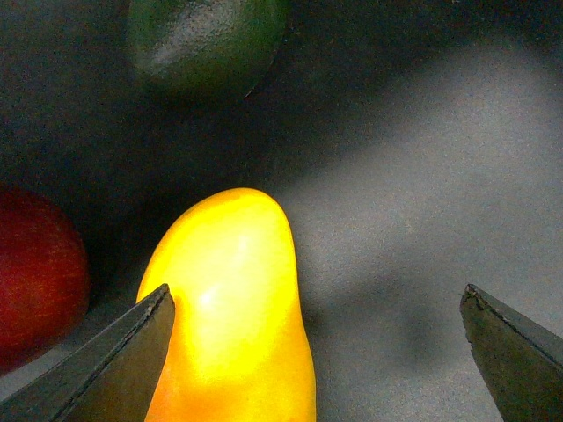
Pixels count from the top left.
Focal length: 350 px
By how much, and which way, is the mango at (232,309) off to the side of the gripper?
left by 0.022 meters

